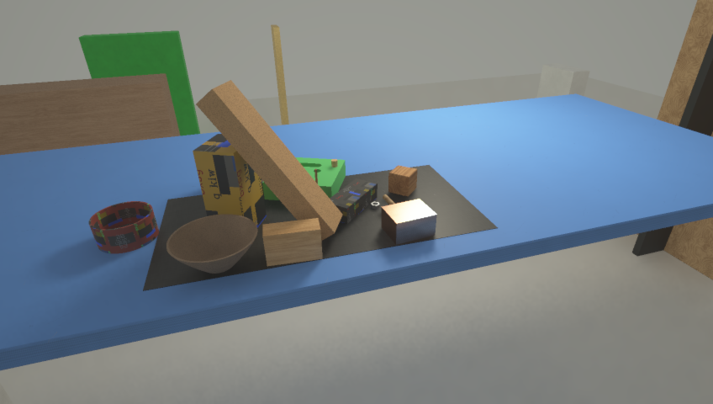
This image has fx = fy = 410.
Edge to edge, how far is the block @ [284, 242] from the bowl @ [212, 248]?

roughly 0.3 inches

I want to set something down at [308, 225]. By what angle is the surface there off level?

roughly 1°

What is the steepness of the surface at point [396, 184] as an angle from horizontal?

roughly 90°

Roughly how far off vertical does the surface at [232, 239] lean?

roughly 41°

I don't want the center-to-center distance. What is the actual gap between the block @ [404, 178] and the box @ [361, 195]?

roughly 1.1 inches

